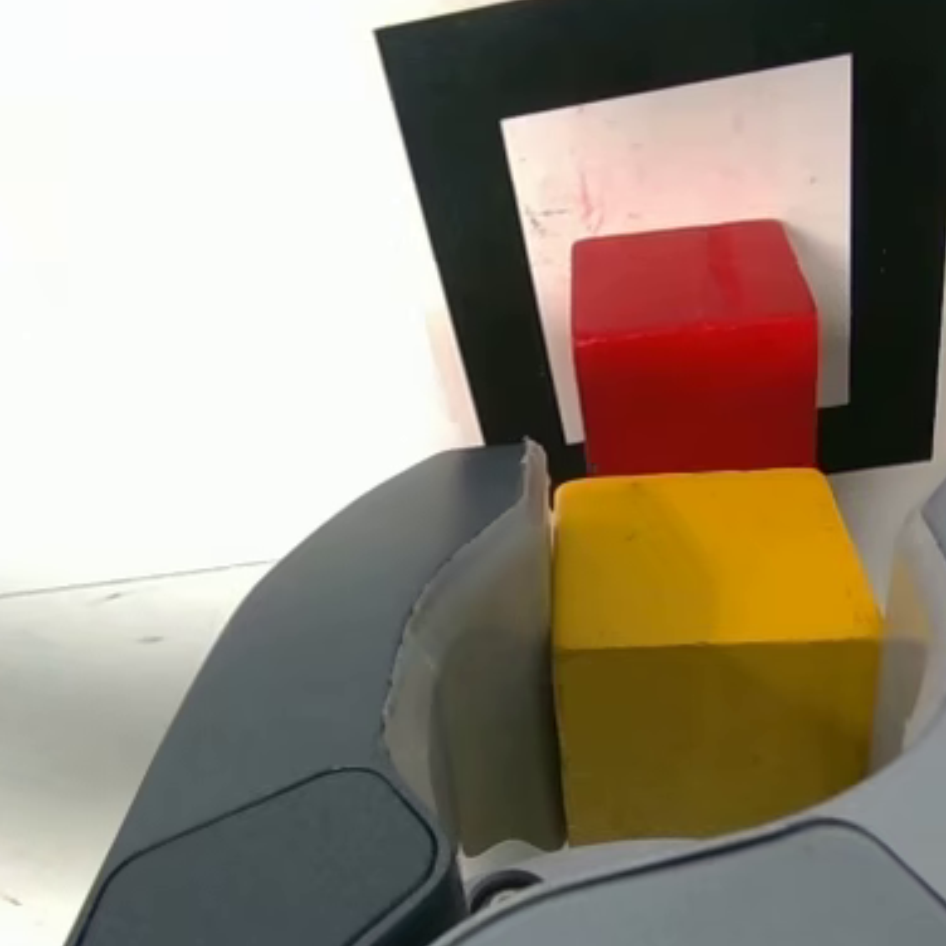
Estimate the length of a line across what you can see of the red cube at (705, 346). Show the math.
Physical size ≈ 3.9 cm
Edge pixels: (572, 352), (818, 342)
Apparent size = √((818 - 572)² + (352 - 342)²) = 246 px
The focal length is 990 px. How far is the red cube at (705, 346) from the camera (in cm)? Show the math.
Depth = focal length · physical size / apparent size = 990 · 3.9 / 246 = 15.7 cm
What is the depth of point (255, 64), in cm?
16.8
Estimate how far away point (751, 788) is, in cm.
11.9
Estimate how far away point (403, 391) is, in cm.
20.9
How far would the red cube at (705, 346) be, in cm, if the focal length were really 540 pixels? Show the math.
Depth = focal length · physical size / apparent size = 540 · 3.9 / 246 = 8.6 cm
